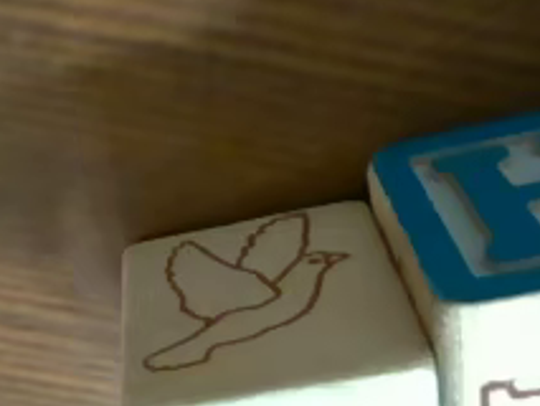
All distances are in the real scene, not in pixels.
Q: I'm wondering how far the spot at pixel (97, 8) is from the spot at pixel (447, 100). Reply in plain English.
A: Roughly 4.1 cm in a straight line.
Q: Find the real distance, not the image one, between the spot at pixel (371, 361) and the spot at pixel (90, 305). Reply in plain English.
A: About 4.4 cm.
Q: What is the depth value of the spot at pixel (90, 305)? Reply in plain English.
A: About 11.0 cm from the camera.
Q: The spot at pixel (84, 199) is how far from the camera? Reply in plain English.
A: Its depth is about 10.2 cm.
